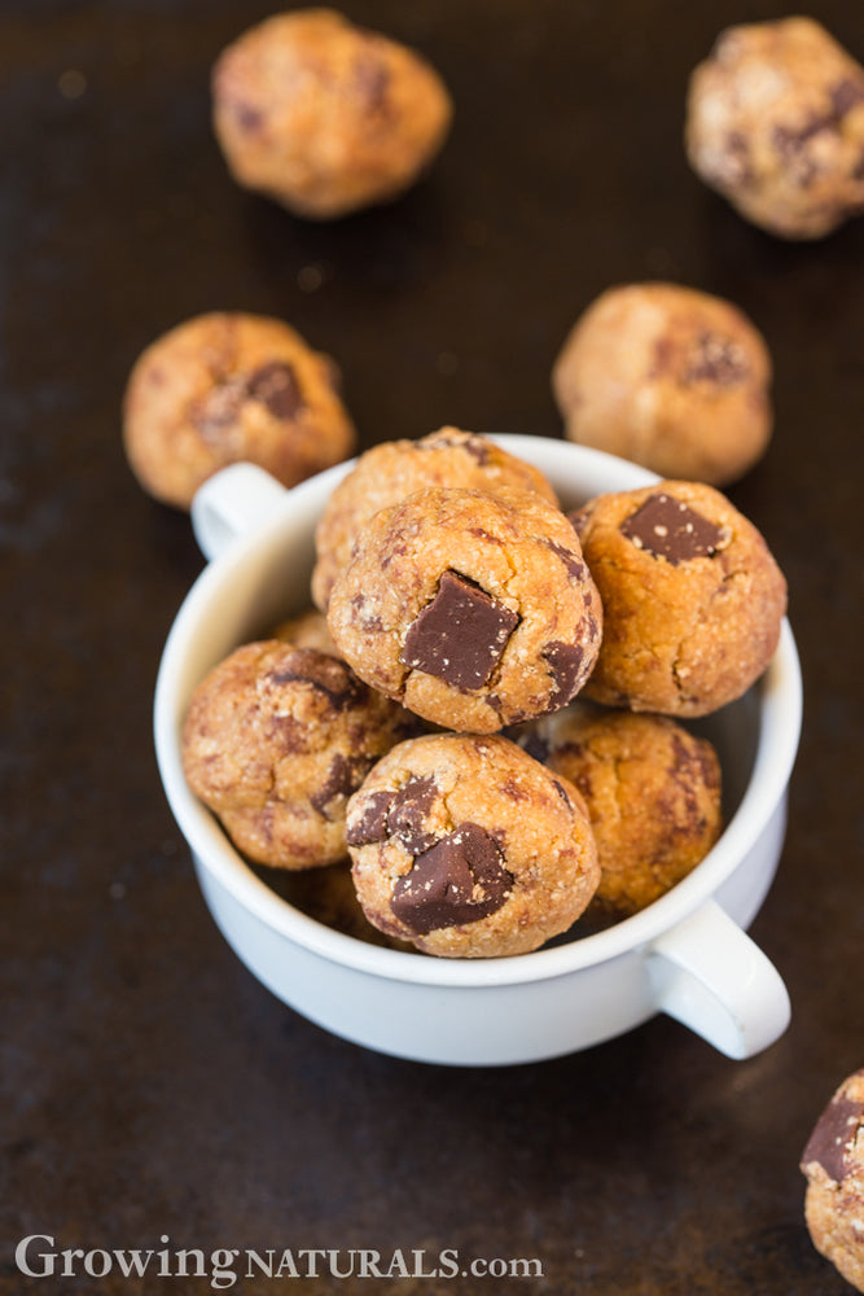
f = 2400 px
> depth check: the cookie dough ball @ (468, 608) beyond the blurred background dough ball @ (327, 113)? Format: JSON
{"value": false}
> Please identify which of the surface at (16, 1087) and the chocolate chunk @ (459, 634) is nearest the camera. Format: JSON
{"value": "chocolate chunk @ (459, 634)"}
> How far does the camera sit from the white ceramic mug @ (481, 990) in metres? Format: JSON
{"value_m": 0.340}
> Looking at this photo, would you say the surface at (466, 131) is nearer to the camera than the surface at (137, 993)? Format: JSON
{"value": false}
